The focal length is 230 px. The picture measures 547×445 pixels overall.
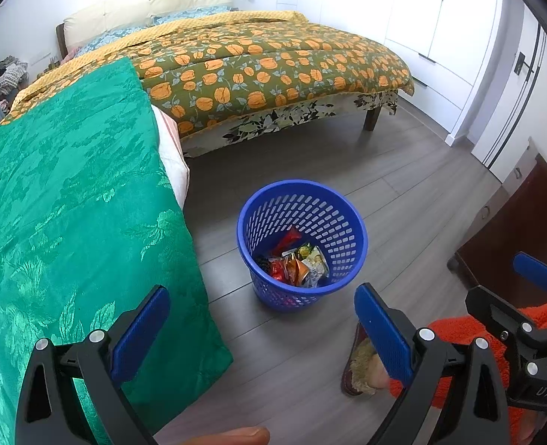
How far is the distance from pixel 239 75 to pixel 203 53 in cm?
12.3

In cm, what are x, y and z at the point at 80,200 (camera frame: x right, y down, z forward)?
(-18.3, -2.2, 16.0)

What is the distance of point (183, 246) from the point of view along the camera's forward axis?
0.156 meters

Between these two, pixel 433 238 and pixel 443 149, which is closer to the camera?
pixel 433 238

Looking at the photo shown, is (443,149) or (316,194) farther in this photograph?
(443,149)

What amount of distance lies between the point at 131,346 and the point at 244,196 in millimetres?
734

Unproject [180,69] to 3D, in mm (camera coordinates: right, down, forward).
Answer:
(-222, -378, 436)

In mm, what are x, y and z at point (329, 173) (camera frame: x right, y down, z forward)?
(225, -195, 884)

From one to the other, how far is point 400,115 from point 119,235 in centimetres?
176.2

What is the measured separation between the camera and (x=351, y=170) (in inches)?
35.78

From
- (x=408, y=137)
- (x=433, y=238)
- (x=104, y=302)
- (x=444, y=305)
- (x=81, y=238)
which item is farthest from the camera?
(x=408, y=137)

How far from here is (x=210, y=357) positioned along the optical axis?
0.558 feet

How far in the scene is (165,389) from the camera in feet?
0.382

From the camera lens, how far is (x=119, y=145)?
0.676 feet

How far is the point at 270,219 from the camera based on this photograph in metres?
0.555

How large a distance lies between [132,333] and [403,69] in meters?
1.198

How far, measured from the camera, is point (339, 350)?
52.1cm

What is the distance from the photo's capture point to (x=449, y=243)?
2.408 ft

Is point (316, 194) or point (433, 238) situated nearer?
point (316, 194)

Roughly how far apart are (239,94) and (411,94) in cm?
88.7

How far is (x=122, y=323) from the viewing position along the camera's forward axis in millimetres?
71

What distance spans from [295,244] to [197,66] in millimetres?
533

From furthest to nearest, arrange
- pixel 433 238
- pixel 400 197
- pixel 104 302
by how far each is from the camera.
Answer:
1. pixel 400 197
2. pixel 433 238
3. pixel 104 302
